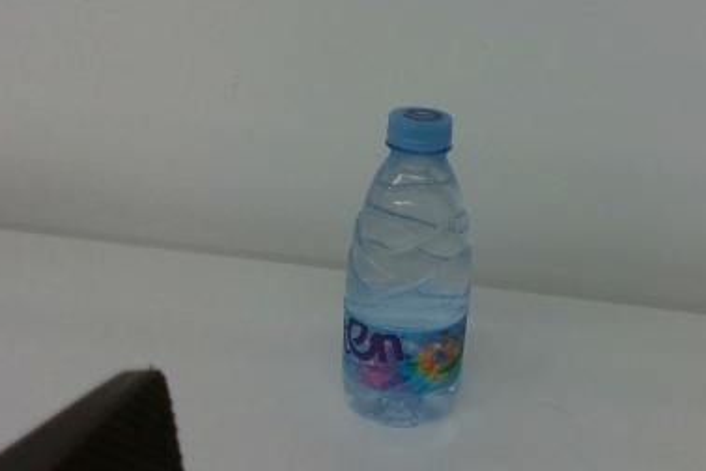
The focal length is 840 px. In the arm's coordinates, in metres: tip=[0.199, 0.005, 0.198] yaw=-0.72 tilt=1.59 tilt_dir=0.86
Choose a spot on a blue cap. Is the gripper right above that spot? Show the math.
Blue cap: pixel (417, 126)
Spot straight below the gripper: below the picture
Gap right in the picture ≈ -0.032 m
Gap up in the picture ≈ 0.284 m
Picture right, in the arm's axes = (cos(yaw), sin(yaw)) = (cos(-0.72), sin(-0.72)) = (0.752, -0.659)
Picture up, in the arm's axes = (-sin(yaw), cos(yaw)) = (0.659, 0.752)
Move = gap right * picture right + gap up * picture up = -0.032 * (0.752, -0.659) + 0.284 * (0.659, 0.752) = (0.163, 0.235) m
New position = tip + move = (0.199, 0.005) + (0.163, 0.235) = (0.362, 0.240) m
Length of the move = sqrt(0.163^2 + 0.235^2) = 0.286 m
Lined up (within 0.02 m)? 0.286 >= 0.02, so no
